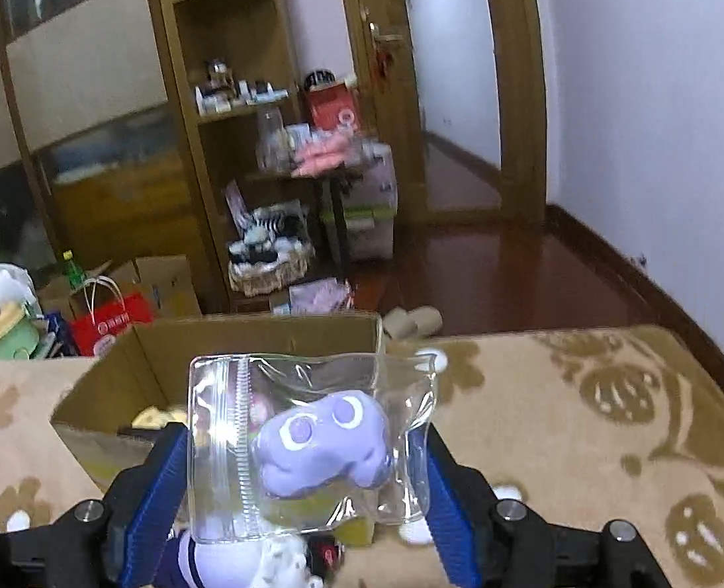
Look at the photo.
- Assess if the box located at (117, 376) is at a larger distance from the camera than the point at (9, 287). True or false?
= false
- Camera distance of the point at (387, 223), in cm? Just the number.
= 159.6
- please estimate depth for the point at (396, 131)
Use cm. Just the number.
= 178.0
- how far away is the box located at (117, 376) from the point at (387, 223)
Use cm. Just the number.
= 135.9
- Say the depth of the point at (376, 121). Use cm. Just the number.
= 174.9
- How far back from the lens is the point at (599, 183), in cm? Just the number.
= 151.7
